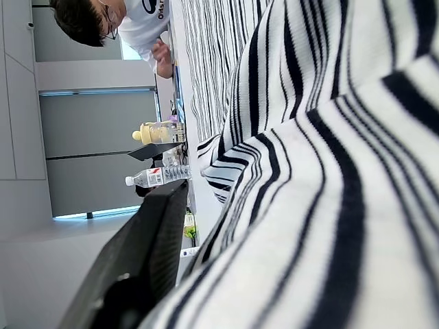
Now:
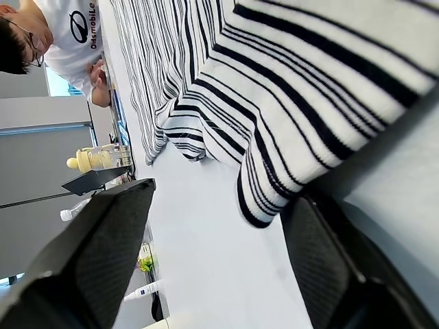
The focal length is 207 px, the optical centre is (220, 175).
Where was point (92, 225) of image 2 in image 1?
on the gripper
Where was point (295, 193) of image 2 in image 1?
moved
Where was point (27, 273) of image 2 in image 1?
on the gripper
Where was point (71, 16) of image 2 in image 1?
out of view
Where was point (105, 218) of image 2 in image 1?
on the gripper
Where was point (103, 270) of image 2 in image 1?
on the gripper
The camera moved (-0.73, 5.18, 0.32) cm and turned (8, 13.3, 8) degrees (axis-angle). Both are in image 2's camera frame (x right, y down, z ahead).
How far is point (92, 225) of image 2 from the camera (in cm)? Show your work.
Same point in image 1: it moves with the camera, so can't triangulate
Depth by eye ≈ 5.9 cm
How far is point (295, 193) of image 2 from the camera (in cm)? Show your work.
Same point in image 1: it moved, so can't triangulate
Depth by eye ≈ 7.1 cm
